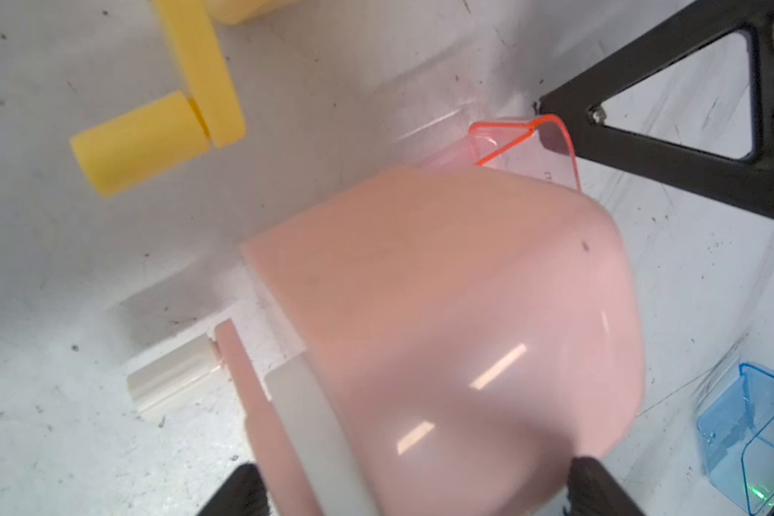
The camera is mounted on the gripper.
Q: Say how the jaws should travel, in their own frame, to arrive at the pink pencil sharpener @ (x=438, y=338).
A: 8 mm right, 36 mm up and 4 mm back
